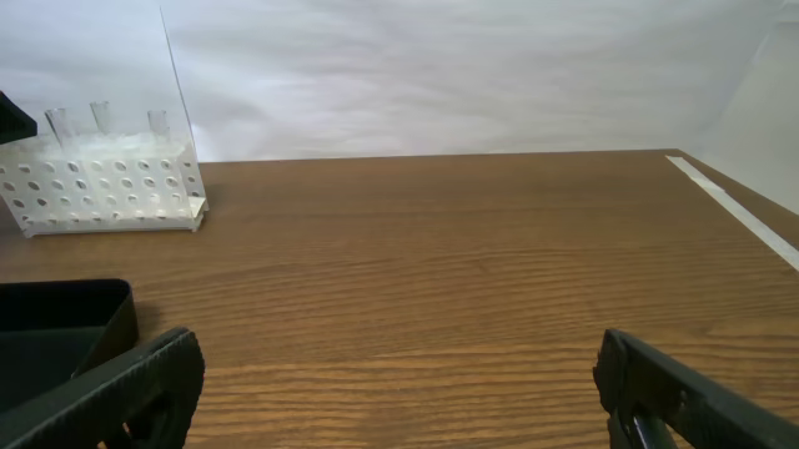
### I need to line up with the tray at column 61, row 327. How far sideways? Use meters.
left by 0.278 meters

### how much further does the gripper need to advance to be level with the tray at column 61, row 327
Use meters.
0.138 meters

